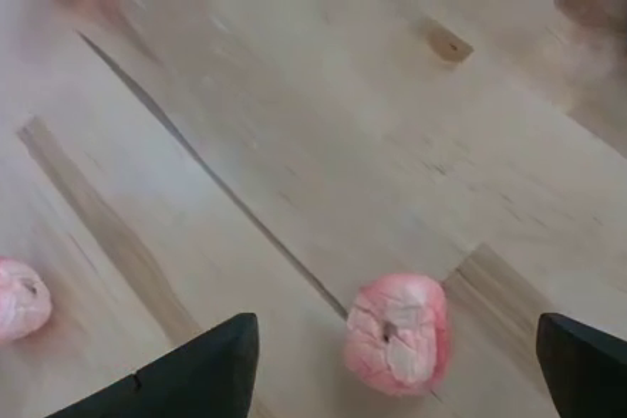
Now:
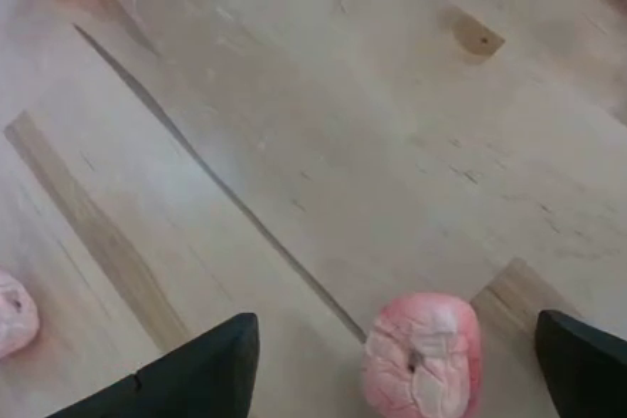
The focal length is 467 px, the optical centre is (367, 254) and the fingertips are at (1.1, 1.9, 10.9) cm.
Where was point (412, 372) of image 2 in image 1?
[386, 341]
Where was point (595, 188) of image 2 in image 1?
[551, 180]
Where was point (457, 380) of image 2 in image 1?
[424, 347]
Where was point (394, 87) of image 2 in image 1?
[373, 90]
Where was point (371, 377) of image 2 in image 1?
[352, 348]
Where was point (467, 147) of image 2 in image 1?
[437, 144]
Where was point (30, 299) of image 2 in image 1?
[44, 285]
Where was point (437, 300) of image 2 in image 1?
[409, 279]
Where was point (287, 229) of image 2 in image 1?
[278, 221]
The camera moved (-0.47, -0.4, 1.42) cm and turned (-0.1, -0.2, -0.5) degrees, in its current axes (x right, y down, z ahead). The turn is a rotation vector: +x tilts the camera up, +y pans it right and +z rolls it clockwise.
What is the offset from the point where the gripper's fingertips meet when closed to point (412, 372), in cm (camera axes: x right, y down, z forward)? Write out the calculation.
In image 1: (386, 341)
Lens distortion: small
Corrected for the turn = (386, 341) rotated by (0.1, 0.2, 0.5) degrees = (387, 340)
Shift in y = 340 - 372 = -32 px
Pixels from centre = 340 - 254 = 86 px
Depth = (focal length * move down - pixels from centre * move ahead) / shift = (467 * (-0.4) - 86 * 1.42) / (-32) = (-186.8 - 122.12) / (-32) = -308.92 / (-32) = 9.7 cm
Right of the camera = (x - centre x) * depth / focal length = (412 - 367) * 9.7 / 467 = 0.9 cm
Down from the camera = (y - centre y) * depth / focal length = (372 - 254) * 9.7 / 467 = 2.5 cm
Offset = (right, down, depth) - fingertips = (0.9, 2.5, 9.7) - (1.1, 1.9, 10.9) = (-0.2, 0.6, -1.2) cm
Between the fingers? yes
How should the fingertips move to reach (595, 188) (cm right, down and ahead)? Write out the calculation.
In image 1: (551, 180)
Lens distortion: small
Corrected for the turn = (551, 180) rotated by (0.1, 0.2, 0.5) degrees = (554, 181)
Shift in x = 554 - 595 = -41 px
Pixels from centre = 554 - 367 = 187 px
Depth = (focal length * move right - pixels from centre * move ahead) / shift = (467 * (-0.47) - 187 * 1.42) / (-41) = (-219.49 - 265.54) / (-41) = -485.03 / (-41) = 11.8 cm
Right of the camera = (x - centre x) * depth / focal length = (595 - 367) * 11.8 / 467 = 5.8 cm
Down from the camera = (y - centre y) * depth / focal length = (188 - 254) * 11.8 / 467 = -1.7 cm
Offset = (right, down, depth) - fingertips = (5.8, -1.7, 11.8) - (1.1, 1.9, 10.9) = (4.7, -3.6, 0.9) cm
Between the fingers? no
